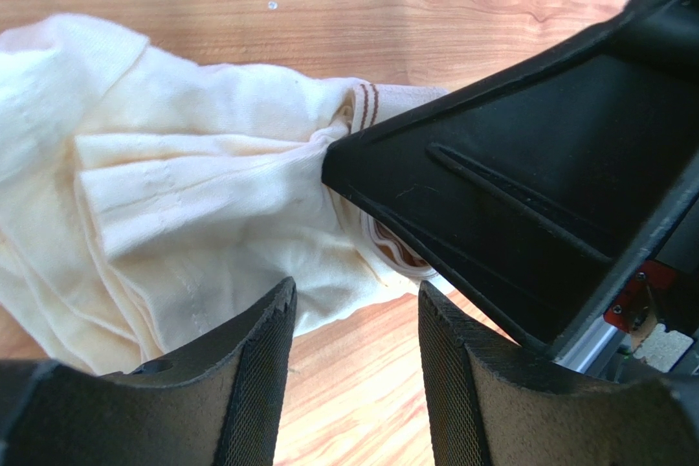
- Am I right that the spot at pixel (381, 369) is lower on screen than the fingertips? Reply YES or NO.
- YES
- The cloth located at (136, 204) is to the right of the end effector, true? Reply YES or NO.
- NO
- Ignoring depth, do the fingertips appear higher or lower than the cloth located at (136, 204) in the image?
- lower
